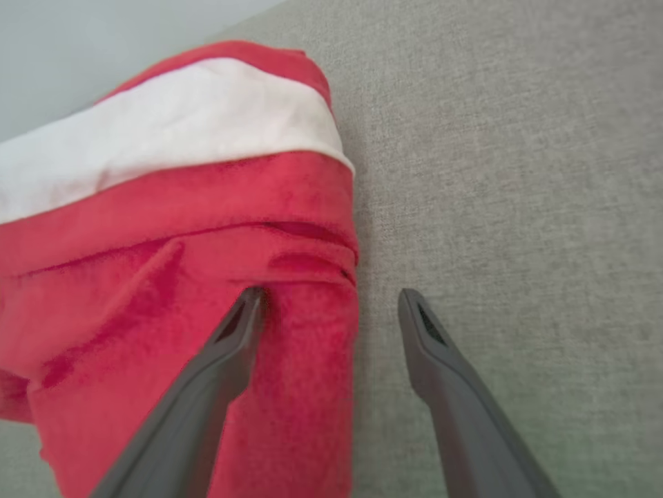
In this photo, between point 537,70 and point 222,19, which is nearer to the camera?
point 537,70

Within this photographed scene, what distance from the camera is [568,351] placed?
0.093m

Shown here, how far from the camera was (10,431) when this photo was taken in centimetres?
18.5

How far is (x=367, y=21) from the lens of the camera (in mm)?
187

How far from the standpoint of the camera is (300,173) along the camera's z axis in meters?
0.097

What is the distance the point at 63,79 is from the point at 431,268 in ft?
2.198

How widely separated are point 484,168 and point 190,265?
0.347 feet

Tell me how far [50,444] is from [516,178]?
186 millimetres

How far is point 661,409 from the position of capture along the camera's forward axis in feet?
0.269

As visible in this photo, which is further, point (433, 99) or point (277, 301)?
point (433, 99)

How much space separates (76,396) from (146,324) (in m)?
0.038

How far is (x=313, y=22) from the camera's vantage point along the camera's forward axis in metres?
0.211

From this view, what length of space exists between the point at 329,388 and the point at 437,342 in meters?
0.032

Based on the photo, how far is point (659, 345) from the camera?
0.086m

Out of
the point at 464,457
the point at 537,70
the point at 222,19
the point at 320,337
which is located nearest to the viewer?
the point at 464,457

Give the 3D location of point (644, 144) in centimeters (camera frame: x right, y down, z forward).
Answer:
(10.0, -3.3, 10.4)

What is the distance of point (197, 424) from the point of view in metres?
0.064

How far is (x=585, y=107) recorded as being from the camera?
0.116 meters

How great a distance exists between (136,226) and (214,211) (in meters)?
0.026

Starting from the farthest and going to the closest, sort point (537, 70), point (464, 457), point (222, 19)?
1. point (222, 19)
2. point (537, 70)
3. point (464, 457)

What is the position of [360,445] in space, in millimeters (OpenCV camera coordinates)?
(9, 62, 108)

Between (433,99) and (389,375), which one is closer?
(389,375)

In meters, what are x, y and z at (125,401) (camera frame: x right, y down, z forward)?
(-0.066, 0.049, 0.109)
